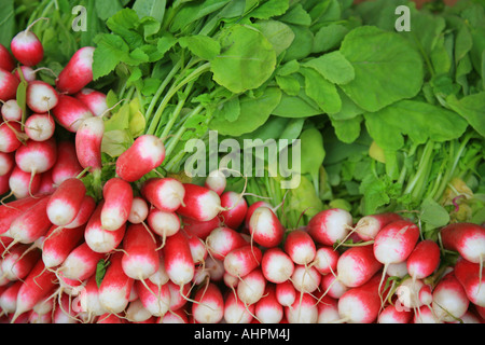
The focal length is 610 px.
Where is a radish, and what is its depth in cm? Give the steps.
Location: (115, 286)
Edges: (113, 313), (118, 252)
Size in pixels = √((118 - 113)² + (313 - 252)²) = 61 px
True size ≈ 4.0 cm
Distance from the camera = focal length × true size / size in pixels = 610 × 4.0 / 61 = 40.0 cm
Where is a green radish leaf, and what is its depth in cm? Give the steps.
Location: (380, 67)
Edges: (354, 29), (403, 98)
Size in pixels = √((403 - 354)² + (98 - 29)²) = 85 px
True size ≈ 6.5 cm
Distance from the camera = focal length × true size / size in pixels = 610 × 6.5 / 85 = 46.6 cm
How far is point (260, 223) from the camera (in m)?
0.439
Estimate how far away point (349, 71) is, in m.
0.448
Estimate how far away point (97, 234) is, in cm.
39.1
